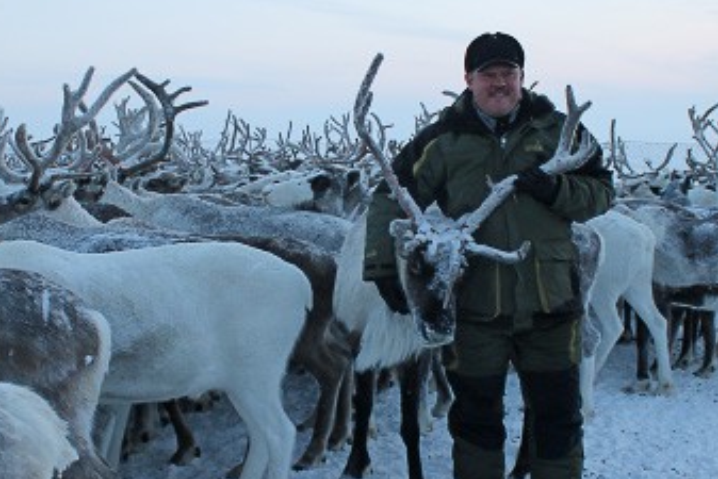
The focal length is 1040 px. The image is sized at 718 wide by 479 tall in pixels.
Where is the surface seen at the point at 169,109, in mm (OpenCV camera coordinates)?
(-1754, -1201, 9522)

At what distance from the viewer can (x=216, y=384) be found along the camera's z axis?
494 centimetres

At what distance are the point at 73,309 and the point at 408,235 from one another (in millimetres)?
1609

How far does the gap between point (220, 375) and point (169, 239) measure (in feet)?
4.76

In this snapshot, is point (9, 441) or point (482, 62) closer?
point (9, 441)

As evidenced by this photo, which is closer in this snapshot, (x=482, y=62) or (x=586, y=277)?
(x=482, y=62)

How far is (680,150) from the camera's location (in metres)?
47.2

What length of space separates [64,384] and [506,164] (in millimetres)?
2312

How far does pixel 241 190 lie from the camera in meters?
12.4

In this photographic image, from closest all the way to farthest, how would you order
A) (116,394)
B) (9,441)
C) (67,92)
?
(9,441) → (116,394) → (67,92)

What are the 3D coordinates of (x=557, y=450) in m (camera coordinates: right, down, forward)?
(0.94, 1.01, 5.00)

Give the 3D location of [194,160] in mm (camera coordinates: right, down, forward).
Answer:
(-3455, -1659, 21703)

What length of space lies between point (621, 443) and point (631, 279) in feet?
6.54

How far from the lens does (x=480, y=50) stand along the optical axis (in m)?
4.91

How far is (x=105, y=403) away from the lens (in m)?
4.94

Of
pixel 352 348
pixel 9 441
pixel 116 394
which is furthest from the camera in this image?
pixel 352 348

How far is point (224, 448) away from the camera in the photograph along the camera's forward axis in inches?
251

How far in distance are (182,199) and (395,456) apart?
14.2 feet

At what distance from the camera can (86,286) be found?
470 centimetres

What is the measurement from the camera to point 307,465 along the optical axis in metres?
5.99

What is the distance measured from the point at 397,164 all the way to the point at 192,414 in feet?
9.13

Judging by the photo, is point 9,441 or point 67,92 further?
point 67,92

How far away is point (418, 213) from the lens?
5.01 m
